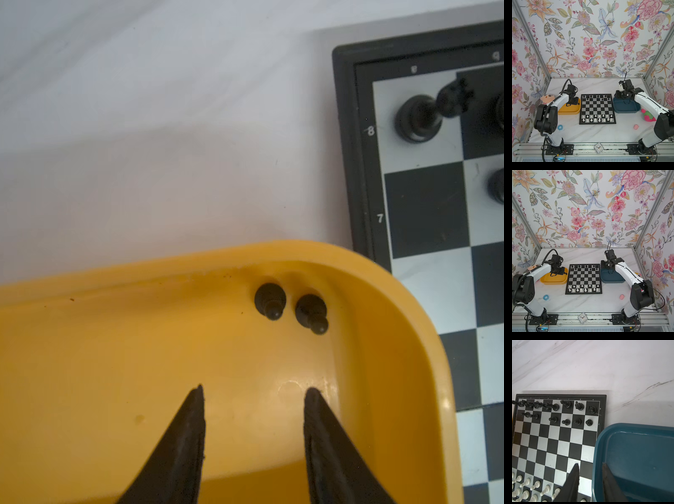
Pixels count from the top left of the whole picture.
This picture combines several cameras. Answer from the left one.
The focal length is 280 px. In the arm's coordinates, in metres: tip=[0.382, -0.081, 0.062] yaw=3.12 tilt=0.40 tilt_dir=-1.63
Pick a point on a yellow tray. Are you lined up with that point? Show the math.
Yellow tray: at (117, 349)
Where the gripper would land: (251, 344)
Gap right in the image ≈ -0.067 m
Gap up in the image ≈ -0.001 m
Image right, in the arm's axes = (cos(yaw), sin(yaw)) = (cos(3.12), sin(3.12)) = (-1.000, 0.022)
Image up, in the arm's axes = (-sin(yaw), cos(yaw)) = (-0.022, -1.000)
Move = gap right × image right + gap up × image up = -0.067 × (-1.000, 0.022) + (-0.001) × (-0.022, -1.000) = (0.067, 0.000) m
New position = tip + move = (0.382, -0.081) + (0.067, 0.000) = (0.449, -0.081) m
Distance to move = √(0.067² + 0.000²) = 0.067 m
Lined up (within 0.02 m)? 0.067 ≥ 0.02, so no
